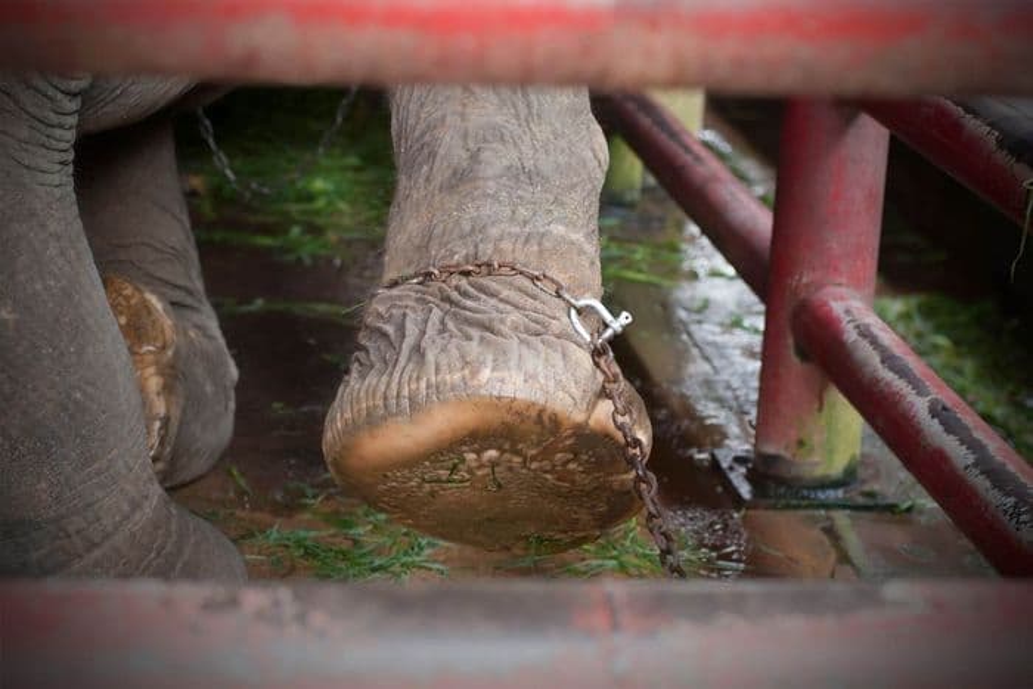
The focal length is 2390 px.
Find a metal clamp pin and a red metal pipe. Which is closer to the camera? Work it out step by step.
Metal clamp pin: pixel (605, 317), depth ~ 226.4 cm
Red metal pipe: pixel (805, 266), depth ~ 298.2 cm
Compare the depths: 226.4 < 298.2
Answer: metal clamp pin
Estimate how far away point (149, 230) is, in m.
3.108
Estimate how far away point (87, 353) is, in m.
2.229
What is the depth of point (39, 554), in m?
2.233
